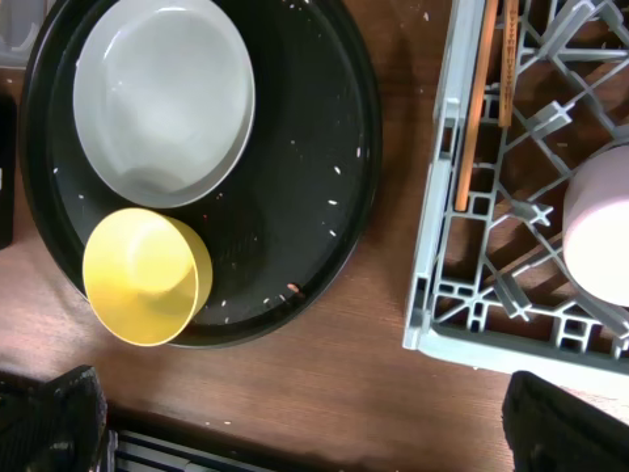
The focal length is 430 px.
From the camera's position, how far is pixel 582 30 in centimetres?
28.6

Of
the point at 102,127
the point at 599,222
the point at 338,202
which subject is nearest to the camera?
the point at 599,222

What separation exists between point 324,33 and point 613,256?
25.6cm

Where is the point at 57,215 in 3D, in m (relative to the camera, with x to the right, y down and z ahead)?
(-0.271, -0.021, 0.437)

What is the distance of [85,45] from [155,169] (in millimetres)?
129

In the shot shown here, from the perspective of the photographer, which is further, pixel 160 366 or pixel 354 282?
pixel 160 366

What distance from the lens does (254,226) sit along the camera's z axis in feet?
1.23

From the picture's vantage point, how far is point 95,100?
0.40 meters

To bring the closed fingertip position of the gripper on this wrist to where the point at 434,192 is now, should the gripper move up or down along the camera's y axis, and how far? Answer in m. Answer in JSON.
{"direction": "up", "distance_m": 0.059}

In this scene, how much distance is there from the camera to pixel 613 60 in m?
0.28

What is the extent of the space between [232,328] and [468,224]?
222 millimetres

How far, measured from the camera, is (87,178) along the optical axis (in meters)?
0.42

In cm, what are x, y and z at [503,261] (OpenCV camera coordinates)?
(14.1, 1.9, 32.1)

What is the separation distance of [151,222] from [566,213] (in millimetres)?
317

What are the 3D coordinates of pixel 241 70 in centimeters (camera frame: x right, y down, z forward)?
(-6.2, -14.1, 35.9)

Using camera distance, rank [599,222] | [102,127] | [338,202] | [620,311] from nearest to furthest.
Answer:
[599,222] → [620,311] → [338,202] → [102,127]

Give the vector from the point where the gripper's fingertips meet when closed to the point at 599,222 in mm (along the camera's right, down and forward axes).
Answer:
(141, -41, 114)

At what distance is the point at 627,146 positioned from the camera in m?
0.26

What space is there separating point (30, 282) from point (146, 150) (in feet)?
0.72

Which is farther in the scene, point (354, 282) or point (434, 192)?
point (354, 282)

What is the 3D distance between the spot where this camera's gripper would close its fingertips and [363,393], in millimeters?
297

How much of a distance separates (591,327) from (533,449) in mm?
266

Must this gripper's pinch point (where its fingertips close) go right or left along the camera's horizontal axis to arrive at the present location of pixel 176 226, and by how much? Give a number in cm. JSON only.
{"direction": "left", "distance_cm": 11.2}

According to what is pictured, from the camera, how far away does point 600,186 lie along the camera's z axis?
0.22 meters

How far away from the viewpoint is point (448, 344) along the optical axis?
31.2 cm

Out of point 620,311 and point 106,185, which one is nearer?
point 620,311

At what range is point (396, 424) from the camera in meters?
0.36
